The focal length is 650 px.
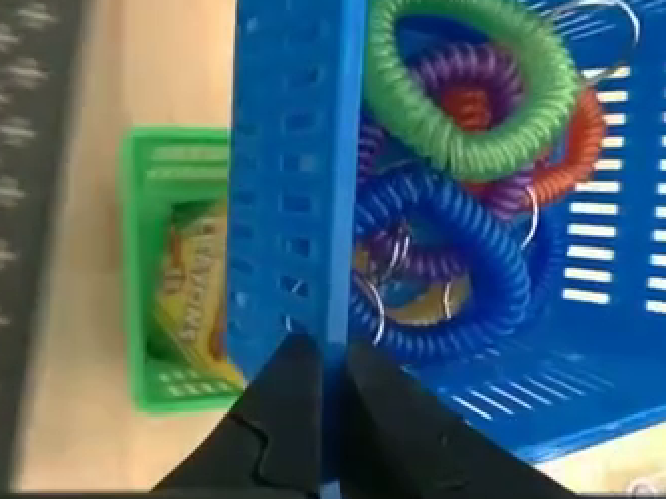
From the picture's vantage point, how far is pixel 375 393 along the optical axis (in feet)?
0.267

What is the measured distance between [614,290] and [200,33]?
0.225 metres

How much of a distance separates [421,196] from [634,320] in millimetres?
108

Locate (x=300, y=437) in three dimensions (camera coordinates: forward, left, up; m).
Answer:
(0.069, 0.004, -0.020)

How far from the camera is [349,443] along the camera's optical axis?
3.38 inches

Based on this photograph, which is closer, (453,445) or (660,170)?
(453,445)

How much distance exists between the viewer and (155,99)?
313mm

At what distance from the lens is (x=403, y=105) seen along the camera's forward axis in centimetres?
16.2

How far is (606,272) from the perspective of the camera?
0.244 m

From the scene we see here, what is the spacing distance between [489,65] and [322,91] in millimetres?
89

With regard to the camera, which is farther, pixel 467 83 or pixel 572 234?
pixel 572 234

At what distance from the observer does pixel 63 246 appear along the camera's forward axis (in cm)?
28.9

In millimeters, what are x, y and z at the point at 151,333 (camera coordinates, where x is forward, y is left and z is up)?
(280, 80, -37)

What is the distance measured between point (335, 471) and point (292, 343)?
0.064ft

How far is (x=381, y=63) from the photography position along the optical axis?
162mm

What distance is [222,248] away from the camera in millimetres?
262

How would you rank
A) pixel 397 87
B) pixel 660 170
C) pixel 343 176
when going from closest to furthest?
pixel 343 176
pixel 397 87
pixel 660 170

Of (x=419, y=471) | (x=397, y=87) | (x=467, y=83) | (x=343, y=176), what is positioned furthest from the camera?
(x=467, y=83)

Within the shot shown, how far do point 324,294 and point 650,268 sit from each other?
0.171 m

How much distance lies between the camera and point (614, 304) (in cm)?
24.0

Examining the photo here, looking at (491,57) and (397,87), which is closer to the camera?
(397,87)

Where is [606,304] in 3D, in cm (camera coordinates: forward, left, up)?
(24.1, -9.6, -2.0)

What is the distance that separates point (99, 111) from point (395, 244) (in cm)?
18.6
